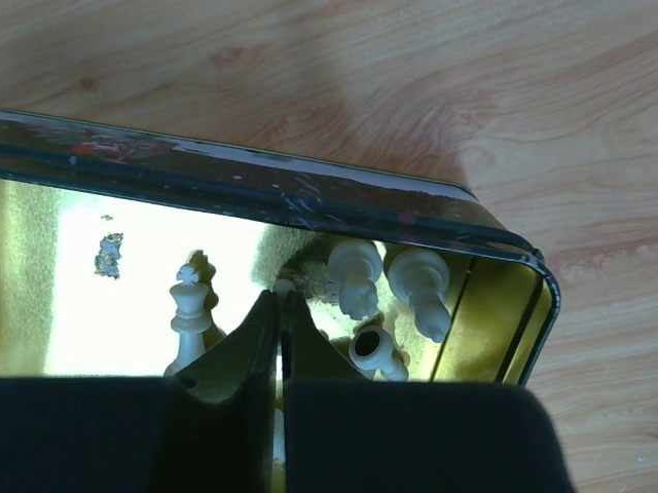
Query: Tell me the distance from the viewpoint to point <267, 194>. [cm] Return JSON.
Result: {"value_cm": 9.8}
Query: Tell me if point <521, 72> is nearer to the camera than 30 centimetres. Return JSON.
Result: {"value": true}
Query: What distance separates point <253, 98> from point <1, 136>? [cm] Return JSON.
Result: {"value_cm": 6.7}
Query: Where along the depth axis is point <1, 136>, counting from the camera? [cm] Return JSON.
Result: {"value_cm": 10.2}
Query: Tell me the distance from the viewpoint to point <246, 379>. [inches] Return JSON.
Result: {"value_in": 3.0}
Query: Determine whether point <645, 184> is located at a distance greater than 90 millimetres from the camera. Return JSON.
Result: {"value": true}
